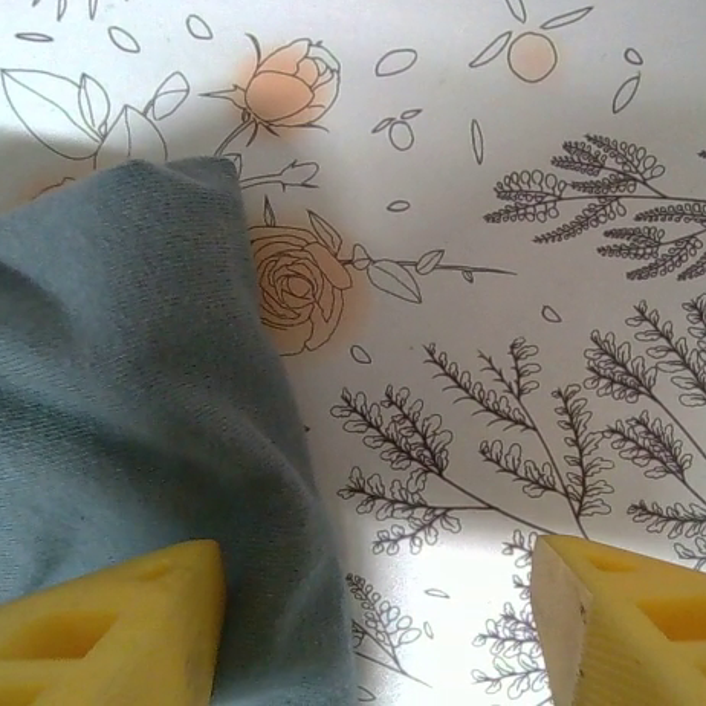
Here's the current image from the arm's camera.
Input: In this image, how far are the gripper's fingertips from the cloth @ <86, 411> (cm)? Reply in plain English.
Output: Approximately 5.5 centimeters.
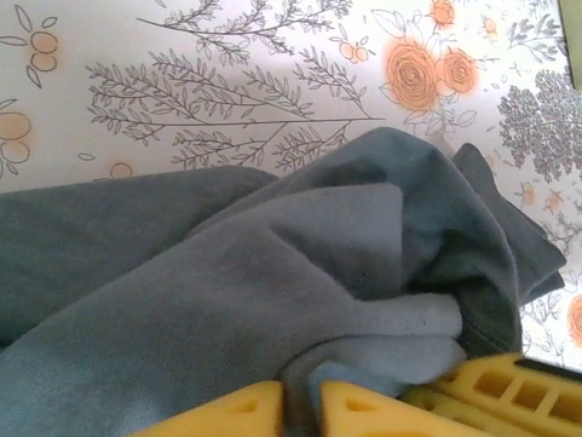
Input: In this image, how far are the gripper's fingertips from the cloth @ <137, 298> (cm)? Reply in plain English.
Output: Approximately 5.6 centimeters.
